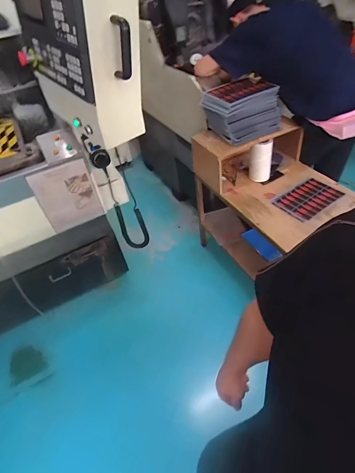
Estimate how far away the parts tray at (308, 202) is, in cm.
127.6
